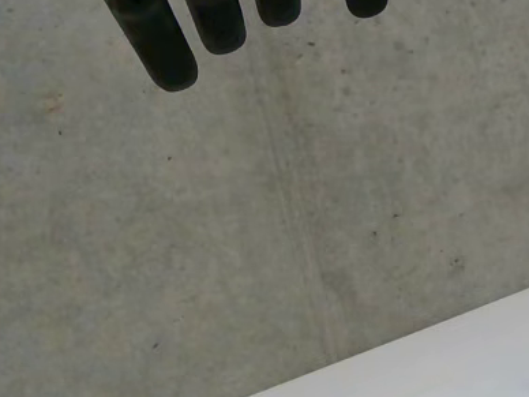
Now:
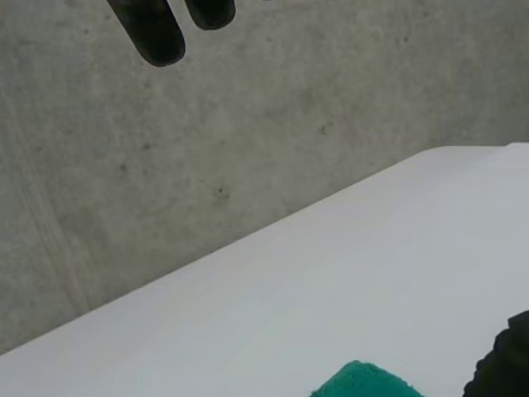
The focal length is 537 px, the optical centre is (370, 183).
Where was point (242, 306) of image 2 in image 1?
[482, 378]
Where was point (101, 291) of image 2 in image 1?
[348, 344]
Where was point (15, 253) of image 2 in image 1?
[287, 301]
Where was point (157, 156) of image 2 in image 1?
[403, 225]
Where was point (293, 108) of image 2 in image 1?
out of view
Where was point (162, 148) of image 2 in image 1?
[409, 217]
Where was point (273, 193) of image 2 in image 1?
[505, 267]
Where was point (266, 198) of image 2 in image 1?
[499, 272]
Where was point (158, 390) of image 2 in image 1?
out of view
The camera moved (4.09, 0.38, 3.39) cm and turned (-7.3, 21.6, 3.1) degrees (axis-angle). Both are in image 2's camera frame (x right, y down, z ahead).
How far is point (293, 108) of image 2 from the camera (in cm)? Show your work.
Same point in image 1: out of view, so can't triangulate
Depth by eye ≈ 83.1 cm
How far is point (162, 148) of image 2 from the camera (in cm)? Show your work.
Same point in image 1: (409, 217)
Lens distortion: small
Corrected for the turn = (409, 217) rotated by (7.3, -21.6, -3.1) degrees = (201, 151)
Disparity in x = 201 - 162 = 39 px
Pixels from centre = 201 - 370 = -169 px
Depth = (focal length × move right - pixels from centre × move ahead) / disparity = (537 × 4.09 - (-169) × 3.39) / 39 = (2196.33 - (-572.91)) / 39 = 2769.24 / 39 = 71.0 cm
